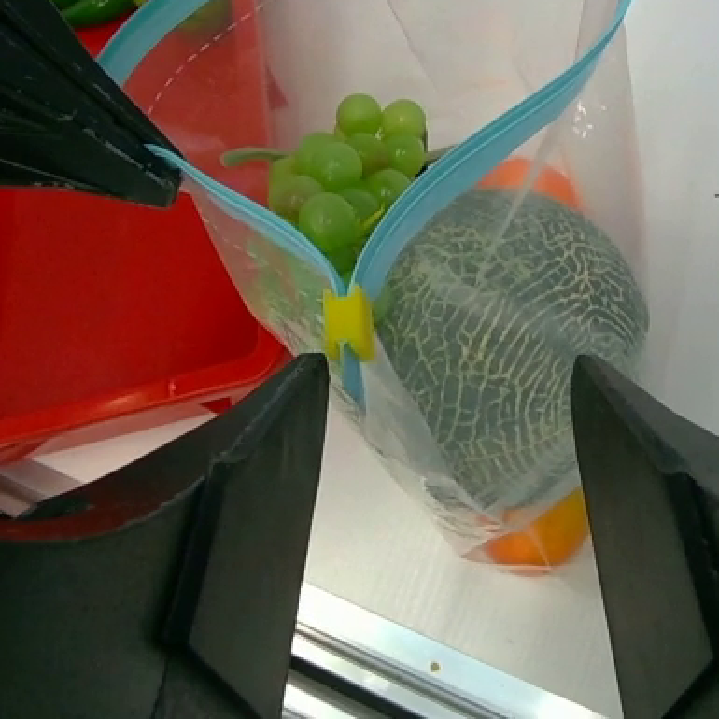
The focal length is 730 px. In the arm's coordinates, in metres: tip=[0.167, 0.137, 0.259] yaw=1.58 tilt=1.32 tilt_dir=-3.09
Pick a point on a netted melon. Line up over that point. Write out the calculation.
Netted melon: at (488, 318)
Going straight down, the gripper lands at: (503, 458)
Offset right in the image: about -0.001 m
Offset up in the image: about 0.038 m
Image right, in the arm's axes = (cos(yaw), sin(yaw)) = (cos(1.58), sin(1.58)) = (-0.009, 1.000)
Image up, in the arm's axes = (-sin(yaw), cos(yaw)) = (-1.000, -0.009)
Move = offset right * image right + offset up * image up = -0.001 * (-0.009, 1.000) + 0.038 * (-1.000, -0.009) = (-0.038, -0.001) m
New position = tip + move = (0.167, 0.137) + (-0.038, -0.001) = (0.129, 0.136) m
Distance to move = sqrt((-0.038)^2 + (-0.001)^2) = 0.038 m
Already lined up (within 0.02 m)? 0.038 >= 0.02, so no
